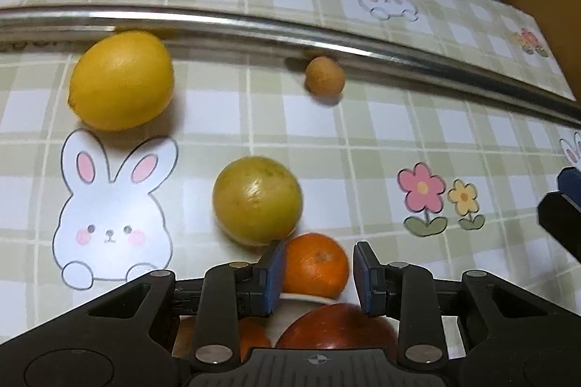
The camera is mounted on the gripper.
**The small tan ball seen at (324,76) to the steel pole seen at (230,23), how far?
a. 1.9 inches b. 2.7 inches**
b. 2.7 inches

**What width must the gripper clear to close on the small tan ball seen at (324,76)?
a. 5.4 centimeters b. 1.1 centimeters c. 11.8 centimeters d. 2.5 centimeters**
d. 2.5 centimeters

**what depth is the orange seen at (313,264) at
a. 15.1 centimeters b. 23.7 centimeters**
a. 15.1 centimeters

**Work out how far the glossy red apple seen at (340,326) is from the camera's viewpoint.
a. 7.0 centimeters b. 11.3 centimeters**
b. 11.3 centimeters

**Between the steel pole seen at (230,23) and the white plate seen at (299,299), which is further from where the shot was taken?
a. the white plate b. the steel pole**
b. the steel pole

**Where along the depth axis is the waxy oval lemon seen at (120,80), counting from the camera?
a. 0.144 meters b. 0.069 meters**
a. 0.144 meters

